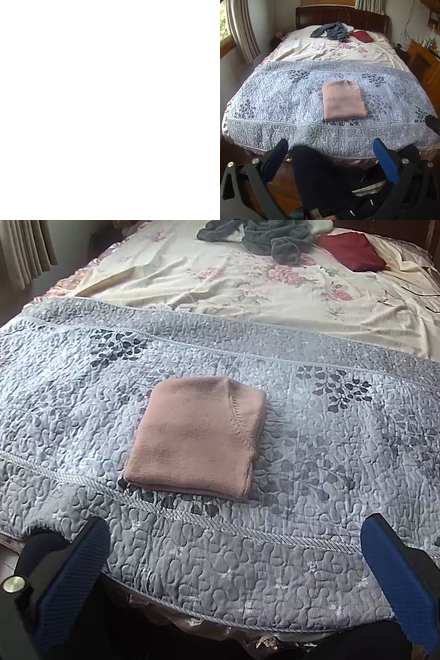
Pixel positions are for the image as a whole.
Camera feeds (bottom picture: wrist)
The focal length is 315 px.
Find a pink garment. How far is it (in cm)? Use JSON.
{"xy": [197, 437], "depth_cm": 55.4}
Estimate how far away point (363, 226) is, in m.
1.54
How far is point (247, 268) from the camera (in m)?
1.18
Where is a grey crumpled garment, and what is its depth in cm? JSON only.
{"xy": [265, 226], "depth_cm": 132.0}
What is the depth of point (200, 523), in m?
0.50
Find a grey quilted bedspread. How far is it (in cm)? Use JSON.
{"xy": [363, 447], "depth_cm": 60.4}
